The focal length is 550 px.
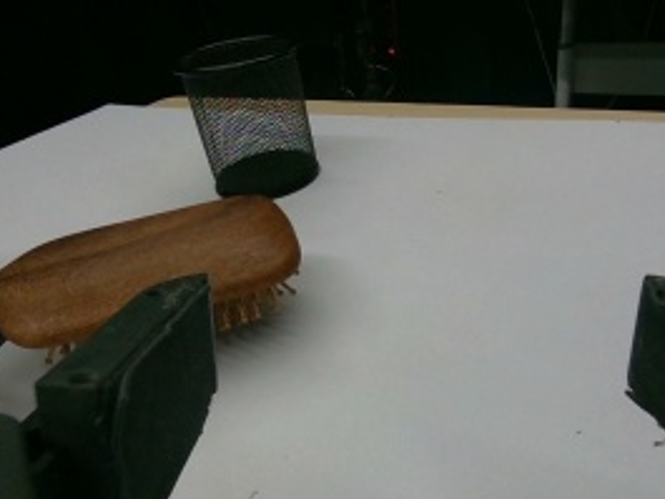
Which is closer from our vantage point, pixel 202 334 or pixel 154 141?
pixel 202 334

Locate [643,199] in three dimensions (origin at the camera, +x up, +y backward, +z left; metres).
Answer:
(0.031, -0.322, -0.191)

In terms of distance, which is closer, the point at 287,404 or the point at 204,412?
the point at 204,412

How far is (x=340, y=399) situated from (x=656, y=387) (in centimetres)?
16.0

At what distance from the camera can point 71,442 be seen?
0.210 feet

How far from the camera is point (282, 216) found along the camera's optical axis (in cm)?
27.0

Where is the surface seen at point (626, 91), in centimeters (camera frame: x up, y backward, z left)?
(47.1, -156.9, -87.3)

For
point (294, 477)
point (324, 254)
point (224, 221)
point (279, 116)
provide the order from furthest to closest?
point (279, 116)
point (324, 254)
point (224, 221)
point (294, 477)

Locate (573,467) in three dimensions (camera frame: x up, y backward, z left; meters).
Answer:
(-0.077, -0.183, -0.085)

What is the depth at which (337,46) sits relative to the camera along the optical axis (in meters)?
1.848

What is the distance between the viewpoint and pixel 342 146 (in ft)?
1.554

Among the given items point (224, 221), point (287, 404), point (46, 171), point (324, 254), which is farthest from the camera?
point (46, 171)

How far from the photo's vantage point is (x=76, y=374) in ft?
0.213

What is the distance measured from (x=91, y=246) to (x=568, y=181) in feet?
0.948

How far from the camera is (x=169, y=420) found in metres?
0.077

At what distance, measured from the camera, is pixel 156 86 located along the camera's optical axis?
161.1 centimetres

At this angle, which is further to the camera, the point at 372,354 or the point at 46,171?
the point at 46,171

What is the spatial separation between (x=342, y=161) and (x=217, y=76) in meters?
0.125

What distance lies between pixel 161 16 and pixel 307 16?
47.2cm

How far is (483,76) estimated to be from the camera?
6.462 ft

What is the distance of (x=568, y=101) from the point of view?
1.646m

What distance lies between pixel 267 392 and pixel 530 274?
147 millimetres

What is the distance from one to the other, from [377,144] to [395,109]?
0.158 metres
